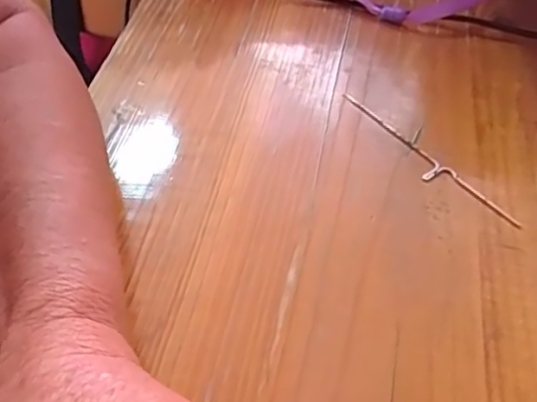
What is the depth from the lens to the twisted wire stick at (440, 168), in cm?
31.2
